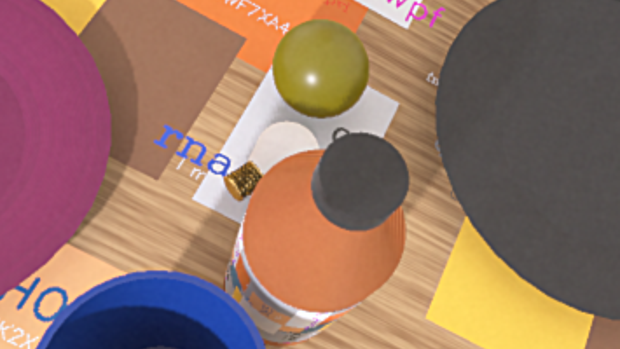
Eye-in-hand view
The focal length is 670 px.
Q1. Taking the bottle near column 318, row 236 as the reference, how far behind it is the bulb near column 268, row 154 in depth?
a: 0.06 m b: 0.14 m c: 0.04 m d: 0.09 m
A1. b

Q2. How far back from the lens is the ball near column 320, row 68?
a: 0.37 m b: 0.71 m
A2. a

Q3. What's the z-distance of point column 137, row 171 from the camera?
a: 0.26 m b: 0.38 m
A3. b

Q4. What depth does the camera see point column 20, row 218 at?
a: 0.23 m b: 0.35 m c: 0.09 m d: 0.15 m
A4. b

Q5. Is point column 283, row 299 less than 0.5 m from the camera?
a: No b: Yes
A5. b

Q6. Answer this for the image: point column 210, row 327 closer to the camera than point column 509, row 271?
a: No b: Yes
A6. b

